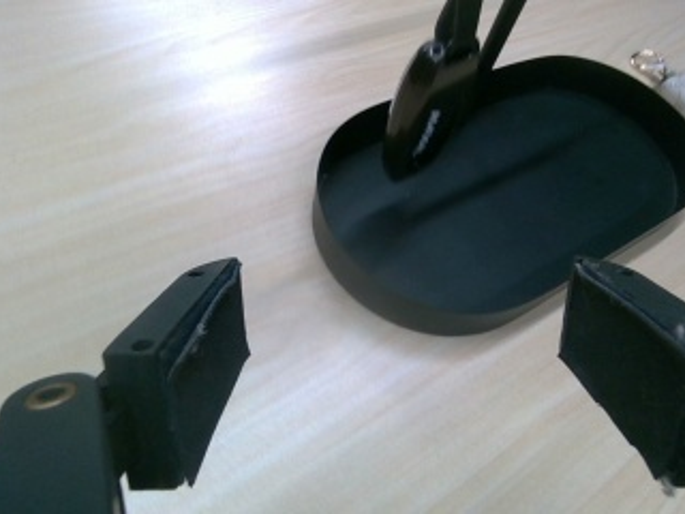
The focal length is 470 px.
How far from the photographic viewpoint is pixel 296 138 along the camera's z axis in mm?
311

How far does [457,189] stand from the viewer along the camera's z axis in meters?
0.302

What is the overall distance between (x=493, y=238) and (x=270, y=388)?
161mm

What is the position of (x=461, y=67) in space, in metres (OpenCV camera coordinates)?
(0.052, -0.083, 0.200)

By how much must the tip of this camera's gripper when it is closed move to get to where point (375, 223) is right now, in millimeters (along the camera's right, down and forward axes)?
(6, -27, 166)

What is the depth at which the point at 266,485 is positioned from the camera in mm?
199

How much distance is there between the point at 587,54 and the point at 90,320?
0.450m

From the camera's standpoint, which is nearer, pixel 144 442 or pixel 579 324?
pixel 144 442

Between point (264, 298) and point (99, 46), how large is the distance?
233 millimetres

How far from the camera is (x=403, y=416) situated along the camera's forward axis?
0.221 metres

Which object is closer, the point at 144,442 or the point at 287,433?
the point at 144,442

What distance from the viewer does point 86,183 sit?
0.882ft

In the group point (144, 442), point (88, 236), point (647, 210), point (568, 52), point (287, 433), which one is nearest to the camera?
point (144, 442)

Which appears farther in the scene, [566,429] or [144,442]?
[566,429]

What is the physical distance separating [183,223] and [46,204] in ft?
0.242

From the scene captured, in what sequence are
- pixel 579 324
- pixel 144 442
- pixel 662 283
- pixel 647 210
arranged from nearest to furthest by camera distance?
pixel 144 442 < pixel 579 324 < pixel 662 283 < pixel 647 210

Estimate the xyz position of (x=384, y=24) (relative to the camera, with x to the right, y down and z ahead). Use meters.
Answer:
(0.036, -0.199, 0.395)

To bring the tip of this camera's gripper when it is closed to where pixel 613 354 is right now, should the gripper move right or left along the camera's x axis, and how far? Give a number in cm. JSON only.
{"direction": "right", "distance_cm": 3.5}

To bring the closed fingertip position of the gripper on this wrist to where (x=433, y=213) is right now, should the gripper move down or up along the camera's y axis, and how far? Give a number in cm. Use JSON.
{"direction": "up", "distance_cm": 3.5}

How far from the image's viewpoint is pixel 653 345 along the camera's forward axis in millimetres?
71

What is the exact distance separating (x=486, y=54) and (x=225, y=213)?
18.8cm

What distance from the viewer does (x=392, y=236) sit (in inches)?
10.85

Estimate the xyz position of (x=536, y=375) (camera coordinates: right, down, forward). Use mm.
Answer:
(102, 63, 241)

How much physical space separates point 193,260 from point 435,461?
158 mm

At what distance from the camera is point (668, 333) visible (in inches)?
2.70

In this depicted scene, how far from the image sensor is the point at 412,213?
0.942ft

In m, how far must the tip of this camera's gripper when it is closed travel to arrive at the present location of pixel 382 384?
0.128
